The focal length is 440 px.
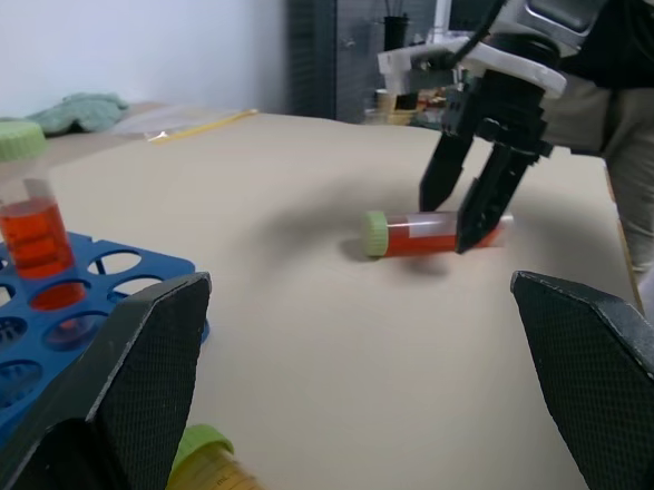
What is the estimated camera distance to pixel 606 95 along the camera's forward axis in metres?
0.889

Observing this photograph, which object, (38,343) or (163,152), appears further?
(163,152)

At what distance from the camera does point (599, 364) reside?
7.0cm

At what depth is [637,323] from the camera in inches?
2.71

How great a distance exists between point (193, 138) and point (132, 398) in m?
0.640

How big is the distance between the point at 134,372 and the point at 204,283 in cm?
3.8

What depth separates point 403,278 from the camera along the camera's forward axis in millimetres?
306

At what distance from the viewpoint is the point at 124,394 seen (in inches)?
2.42

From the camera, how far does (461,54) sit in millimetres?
260

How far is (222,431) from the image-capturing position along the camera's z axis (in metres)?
0.194

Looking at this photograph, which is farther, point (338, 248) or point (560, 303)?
point (338, 248)

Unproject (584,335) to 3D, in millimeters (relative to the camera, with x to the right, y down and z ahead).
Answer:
(44, 15, 75)

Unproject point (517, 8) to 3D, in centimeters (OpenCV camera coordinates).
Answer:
(11.7, -14.6, 27.2)

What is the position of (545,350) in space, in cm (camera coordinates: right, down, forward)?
(4.3, 2.1, 8.8)

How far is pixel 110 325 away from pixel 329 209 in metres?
0.339

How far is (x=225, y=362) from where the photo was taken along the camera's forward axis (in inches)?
9.15

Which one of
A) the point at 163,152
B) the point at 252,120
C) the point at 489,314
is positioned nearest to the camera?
the point at 489,314

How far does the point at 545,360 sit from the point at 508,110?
8.83 inches

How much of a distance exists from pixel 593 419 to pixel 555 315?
0.020 metres

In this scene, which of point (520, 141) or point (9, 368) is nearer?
point (9, 368)

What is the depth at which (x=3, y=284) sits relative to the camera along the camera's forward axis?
0.216 meters

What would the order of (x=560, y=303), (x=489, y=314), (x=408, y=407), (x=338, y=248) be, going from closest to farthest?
(x=560, y=303), (x=408, y=407), (x=489, y=314), (x=338, y=248)

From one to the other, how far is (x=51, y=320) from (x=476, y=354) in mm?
208
